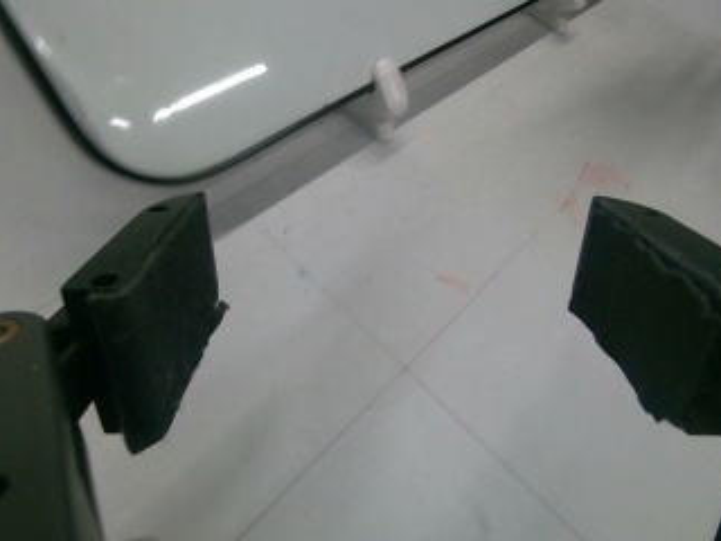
- Quick one: pixel (679,341) nearer the lens than the small white clip at (390,95)?
- yes
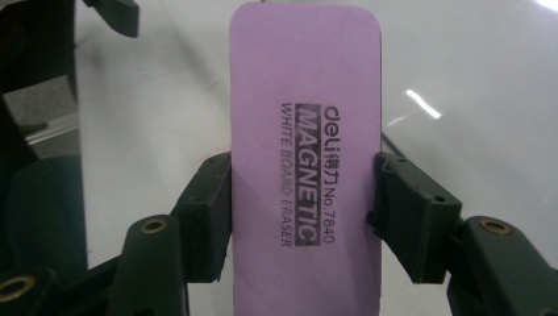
- Quick one: pixel (442,231) nearer the lens than the flat purple whiteboard eraser at (305,158)?
- yes
